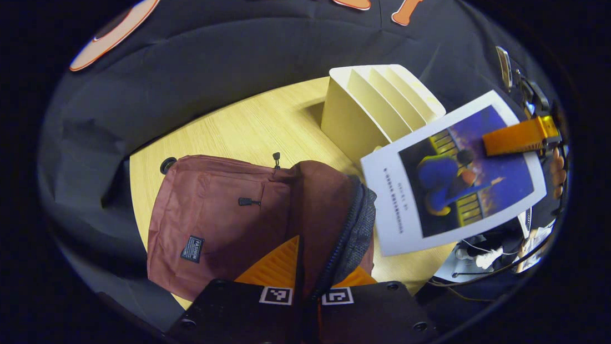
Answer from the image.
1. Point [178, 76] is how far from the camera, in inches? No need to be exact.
Approximately 9 inches.
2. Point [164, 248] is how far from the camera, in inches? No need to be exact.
Approximately 7 inches.
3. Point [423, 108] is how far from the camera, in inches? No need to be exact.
Approximately 16 inches.
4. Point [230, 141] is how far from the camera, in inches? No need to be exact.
Approximately 17 inches.
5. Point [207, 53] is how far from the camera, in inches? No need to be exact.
Approximately 9 inches.
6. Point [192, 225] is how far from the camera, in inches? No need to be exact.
Approximately 9 inches.
